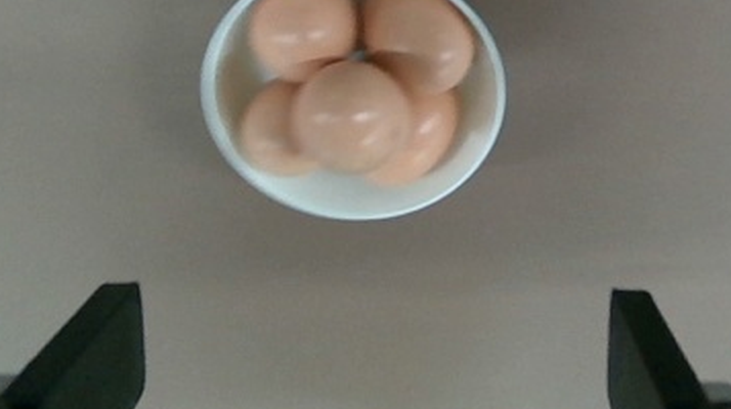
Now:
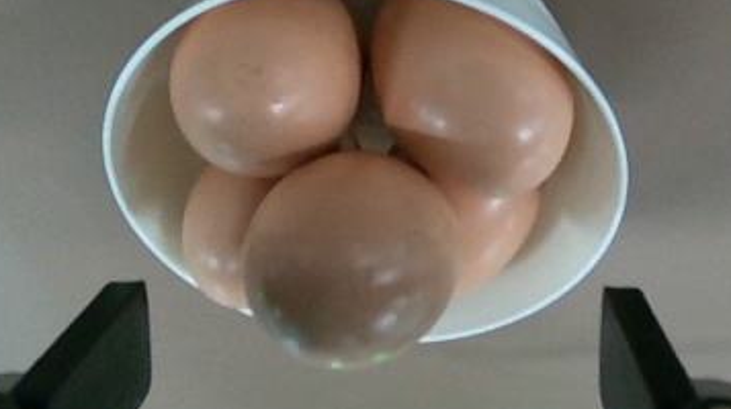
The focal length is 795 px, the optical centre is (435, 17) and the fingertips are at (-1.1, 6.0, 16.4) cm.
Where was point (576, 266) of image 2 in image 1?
[475, 158]
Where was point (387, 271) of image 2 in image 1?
[367, 113]
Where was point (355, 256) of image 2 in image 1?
[350, 105]
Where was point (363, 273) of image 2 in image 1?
[352, 114]
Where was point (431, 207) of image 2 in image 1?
[391, 89]
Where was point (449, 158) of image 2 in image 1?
[402, 63]
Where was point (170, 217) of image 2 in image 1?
[235, 127]
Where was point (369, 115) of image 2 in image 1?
[357, 54]
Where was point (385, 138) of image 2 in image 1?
[368, 56]
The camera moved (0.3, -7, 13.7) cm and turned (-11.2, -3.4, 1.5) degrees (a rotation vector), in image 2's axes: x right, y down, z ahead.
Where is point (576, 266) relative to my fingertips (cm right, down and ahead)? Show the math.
Match in image 1: (475, 158)
Lens distortion: small
Without the rotation = (475, 158) rotated by (11.2, 3.4, -1.5) degrees = (523, 0)
Shift in y = 0 − 266 = -266 px
Pixels from centre = 0 − 17 = -17 px
Depth = (focal length × move down − pixels from centre × move ahead) ÷ shift = (795 × (-7) − (-17) × 13.7) ÷ (-266) = (-5565 − (-232.9)) ÷ (-266) = -5332.1 ÷ (-266) = 20.0 cm
Right of the camera = (x − centre x) × depth ÷ focal length = (576 − 435) × 20.0 ÷ 795 = 3.5 cm
Down from the camera = (y − centre y) × depth ÷ focal length = (266 − 17) × 20.0 ÷ 795 = 6.3 cm
Offset = (right, down, depth) − fingertips = (3.5, 6.3, 20.0) − (-1.1, 6.0, 16.4) = (4.6, 0.3, 3.6) cm
Between the fingers? no
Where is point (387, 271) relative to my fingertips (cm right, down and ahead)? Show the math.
Match in image 1: (367, 113)
Lens distortion: small
Without the rotation = (367, 113) rotated by (11.2, 3.4, -1.5) degrees = (415, -42)
Shift in y = -42 − 271 = -313 px
Pixels from centre = -42 − 17 = -59 px
Depth = (focal length × move down − pixels from centre × move ahead) ÷ shift = (795 × (-7) − (-59) × 13.7) ÷ (-313) = (-5565 − (-808.3)) ÷ (-313) = -4756.7 ÷ (-313) = 15.2 cm
Right of the camera = (x − centre x) × depth ÷ focal length = (387 − 435) × 15.2 ÷ 795 = -0.9 cm
Down from the camera = (y − centre y) × depth ÷ focal length = (271 − 17) × 15.2 ÷ 795 = 4.9 cm
Offset = (right, down, depth) − fingertips = (-0.9, 4.9, 15.2) − (-1.1, 6.0, 16.4) = (0.2, -1.1, -1.2) cm
Between the fingers? maybe
